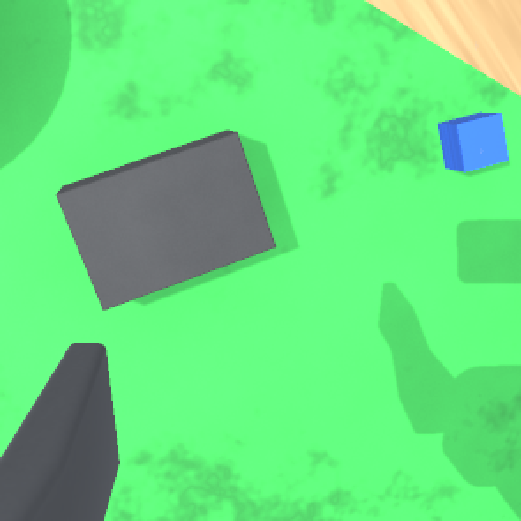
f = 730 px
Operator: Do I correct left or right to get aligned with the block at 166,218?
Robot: left
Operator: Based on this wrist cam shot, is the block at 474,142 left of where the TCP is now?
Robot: no
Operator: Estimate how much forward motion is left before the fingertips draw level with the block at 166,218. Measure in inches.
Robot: 6.4 inches
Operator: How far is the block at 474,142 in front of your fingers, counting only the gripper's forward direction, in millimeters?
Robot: 201 millimeters
